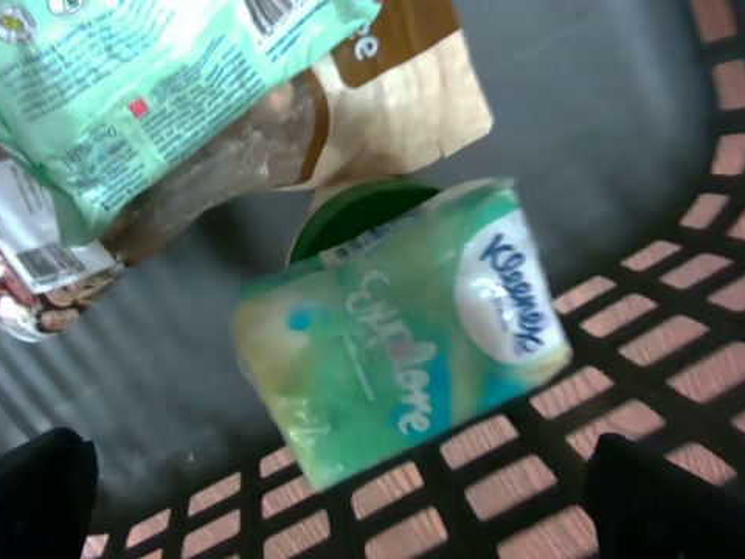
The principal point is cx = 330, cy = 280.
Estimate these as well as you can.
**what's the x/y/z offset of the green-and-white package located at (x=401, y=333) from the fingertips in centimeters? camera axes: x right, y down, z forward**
1.8, -2.1, 2.4

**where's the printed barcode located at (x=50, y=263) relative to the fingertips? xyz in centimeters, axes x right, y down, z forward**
-10.3, -4.0, 9.1

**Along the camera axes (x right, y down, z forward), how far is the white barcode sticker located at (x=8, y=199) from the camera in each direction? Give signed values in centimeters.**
-11.3, -2.9, 17.7

